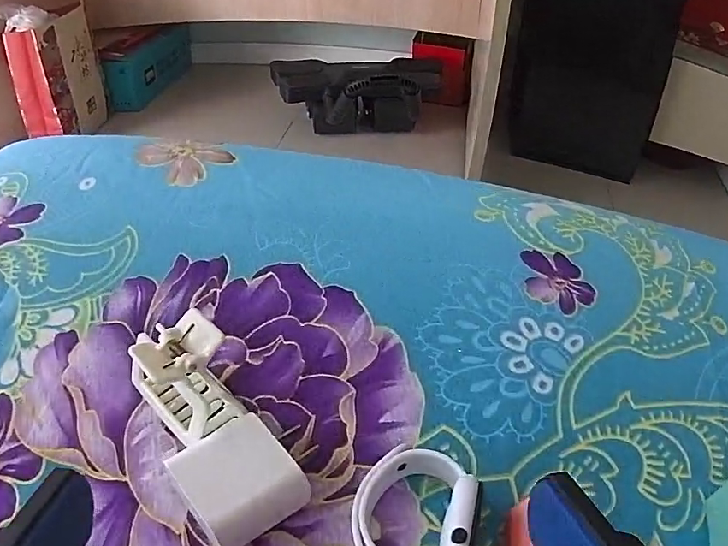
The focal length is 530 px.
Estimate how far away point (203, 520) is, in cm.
17.5
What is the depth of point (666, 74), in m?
0.858
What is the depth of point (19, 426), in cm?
21.8
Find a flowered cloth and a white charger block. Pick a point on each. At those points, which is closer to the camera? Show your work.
Flowered cloth: pixel (522, 335), depth ~ 24.6 cm
White charger block: pixel (237, 478), depth ~ 18.6 cm
Depths: 18.6 < 24.6
Answer: white charger block
